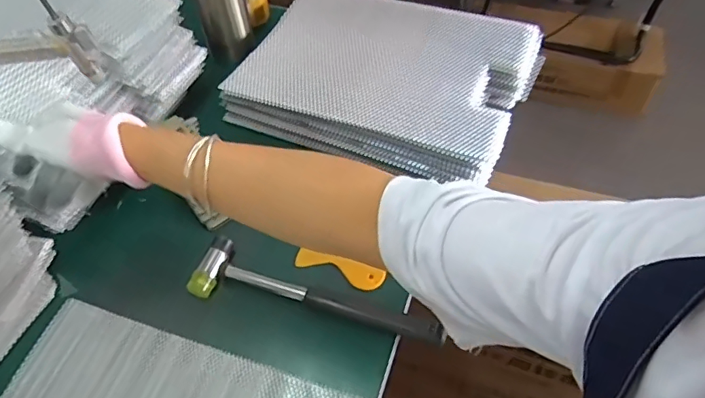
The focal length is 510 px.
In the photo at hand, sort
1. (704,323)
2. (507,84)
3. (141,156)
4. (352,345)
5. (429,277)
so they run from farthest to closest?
(507,84) → (352,345) → (141,156) → (429,277) → (704,323)

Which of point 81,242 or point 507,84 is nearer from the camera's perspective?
point 81,242

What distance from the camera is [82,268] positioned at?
0.526 meters

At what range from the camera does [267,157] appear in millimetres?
379

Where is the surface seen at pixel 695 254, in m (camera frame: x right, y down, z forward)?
(0.134, 0.021, 0.211)

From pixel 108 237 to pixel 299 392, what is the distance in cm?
27.2

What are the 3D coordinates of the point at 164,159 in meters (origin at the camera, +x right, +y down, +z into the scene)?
(-0.140, -0.029, 0.373)

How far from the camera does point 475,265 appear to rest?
295mm

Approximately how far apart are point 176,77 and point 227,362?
0.349m

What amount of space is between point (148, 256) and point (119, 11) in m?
0.291

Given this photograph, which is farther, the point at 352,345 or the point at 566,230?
the point at 352,345

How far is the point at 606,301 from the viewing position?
24.1cm

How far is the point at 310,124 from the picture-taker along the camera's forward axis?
59.9cm

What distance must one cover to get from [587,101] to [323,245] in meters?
1.653

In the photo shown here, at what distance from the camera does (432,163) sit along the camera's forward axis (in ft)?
1.837

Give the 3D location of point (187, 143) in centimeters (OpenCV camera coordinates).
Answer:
(-12.5, -4.2, 38.0)

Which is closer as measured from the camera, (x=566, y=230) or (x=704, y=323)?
(x=704, y=323)

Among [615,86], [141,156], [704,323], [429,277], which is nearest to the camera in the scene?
[704,323]

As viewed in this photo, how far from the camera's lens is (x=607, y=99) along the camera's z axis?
1790 millimetres

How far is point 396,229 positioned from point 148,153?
190mm

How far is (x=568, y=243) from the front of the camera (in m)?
0.261

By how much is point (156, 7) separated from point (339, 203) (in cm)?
36.0

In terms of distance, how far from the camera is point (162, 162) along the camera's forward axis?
1.230 feet
